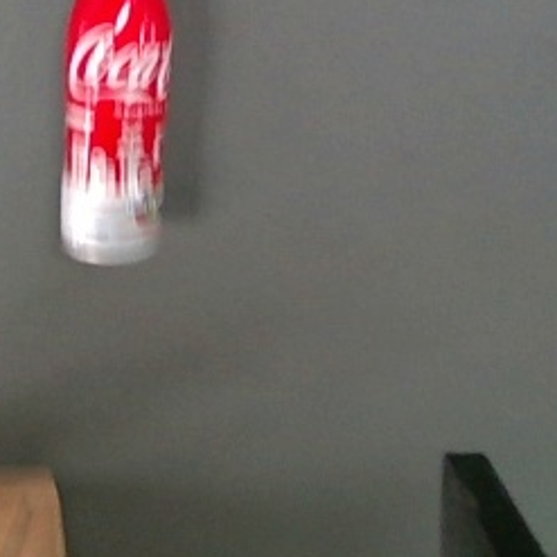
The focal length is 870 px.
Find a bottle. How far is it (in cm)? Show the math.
Location: (118, 37)
Opposite edges: (65, 65), (169, 68)
Apparent size = sqrt((169 - 65)**2 + (68 - 65)**2) = 104 px
True size ~ 4.9 cm
Depth = focal length * true size / apparent size = 870 * 4.9 / 104 = 41.0 cm
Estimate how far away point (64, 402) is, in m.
0.511
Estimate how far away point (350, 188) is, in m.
0.474
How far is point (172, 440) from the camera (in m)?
0.520
